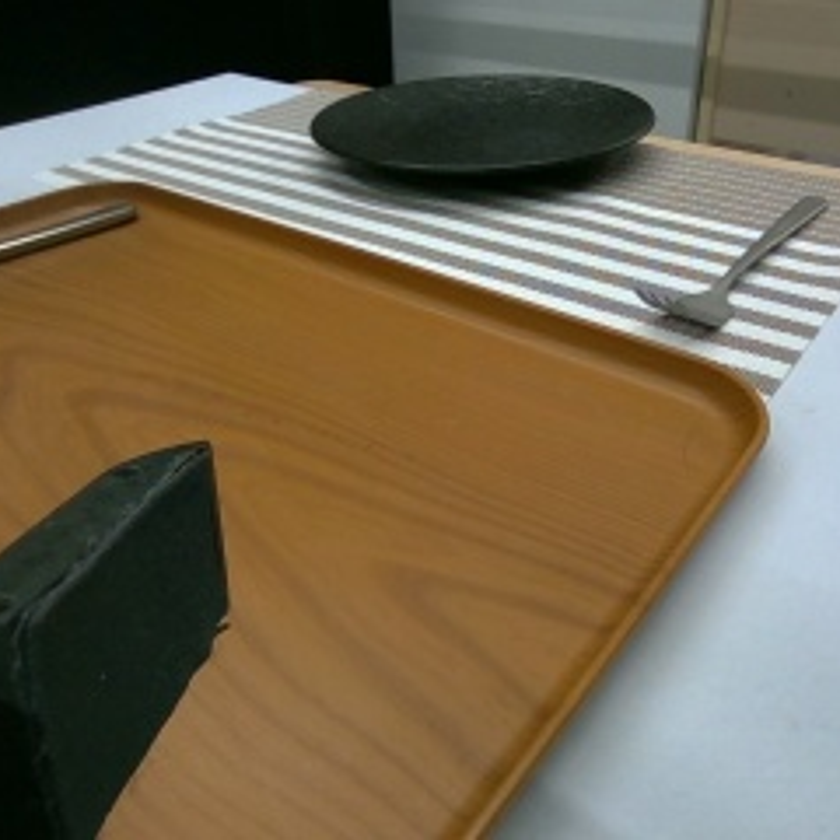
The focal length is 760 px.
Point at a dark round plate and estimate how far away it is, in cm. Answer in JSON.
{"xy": [460, 124], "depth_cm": 49.5}
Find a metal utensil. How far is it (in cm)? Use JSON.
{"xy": [701, 306], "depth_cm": 30.3}
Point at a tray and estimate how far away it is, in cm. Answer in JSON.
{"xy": [484, 456], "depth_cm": 22.9}
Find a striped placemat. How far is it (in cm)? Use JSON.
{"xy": [656, 218], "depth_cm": 38.3}
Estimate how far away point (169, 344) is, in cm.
28.4
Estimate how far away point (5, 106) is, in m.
1.045
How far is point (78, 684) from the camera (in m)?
0.063
